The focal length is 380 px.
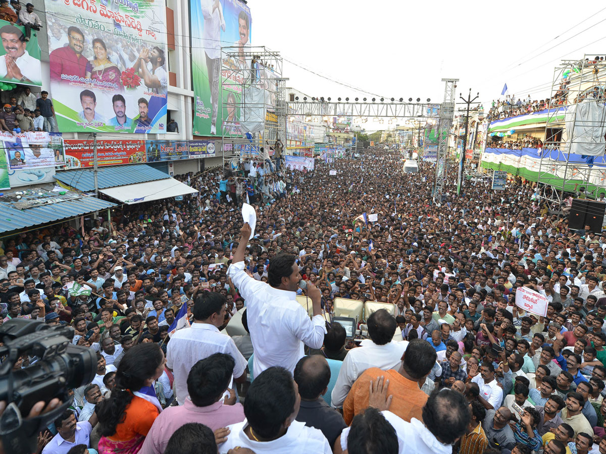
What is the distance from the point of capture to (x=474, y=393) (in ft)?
11.6

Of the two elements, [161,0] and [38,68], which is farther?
[161,0]

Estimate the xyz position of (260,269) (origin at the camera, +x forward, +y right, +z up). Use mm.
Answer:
(7793, -870, -860)

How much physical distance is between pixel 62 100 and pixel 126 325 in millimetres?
11512

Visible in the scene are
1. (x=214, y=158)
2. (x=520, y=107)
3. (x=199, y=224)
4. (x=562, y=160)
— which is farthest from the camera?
(x=520, y=107)

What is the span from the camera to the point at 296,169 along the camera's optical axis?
30438mm

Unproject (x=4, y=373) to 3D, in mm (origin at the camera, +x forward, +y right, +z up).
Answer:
(1339, -1045, -512)

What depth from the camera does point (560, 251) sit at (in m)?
9.39

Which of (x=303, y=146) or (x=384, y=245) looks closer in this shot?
(x=384, y=245)

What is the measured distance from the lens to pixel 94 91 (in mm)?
14602

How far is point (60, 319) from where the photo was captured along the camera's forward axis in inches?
217

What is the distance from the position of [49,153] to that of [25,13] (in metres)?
3.96

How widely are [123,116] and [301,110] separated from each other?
1281 centimetres

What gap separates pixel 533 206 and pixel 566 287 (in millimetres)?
12070

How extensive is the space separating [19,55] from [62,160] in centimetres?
305

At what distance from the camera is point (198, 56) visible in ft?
80.3

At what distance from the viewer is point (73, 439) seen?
3.12m

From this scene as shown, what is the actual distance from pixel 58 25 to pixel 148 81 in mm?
5262

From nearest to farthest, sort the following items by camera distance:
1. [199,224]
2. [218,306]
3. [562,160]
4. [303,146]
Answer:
1. [218,306]
2. [199,224]
3. [562,160]
4. [303,146]

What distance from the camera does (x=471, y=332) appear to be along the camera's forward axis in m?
5.41

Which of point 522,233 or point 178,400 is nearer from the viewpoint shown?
point 178,400

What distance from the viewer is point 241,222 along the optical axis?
13305 mm

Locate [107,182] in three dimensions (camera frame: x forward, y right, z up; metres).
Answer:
(13.23, -6.78, 1.53)
